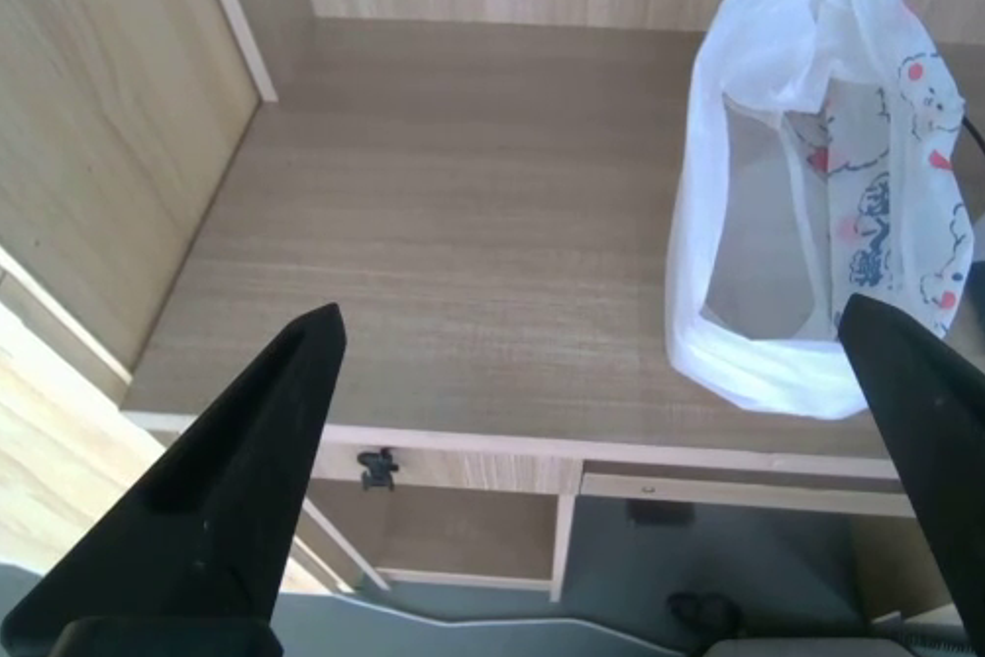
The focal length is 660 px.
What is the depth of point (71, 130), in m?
0.376
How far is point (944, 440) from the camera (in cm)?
9.5
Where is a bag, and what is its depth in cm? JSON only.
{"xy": [819, 212], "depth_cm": 50.3}
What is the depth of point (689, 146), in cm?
39.8
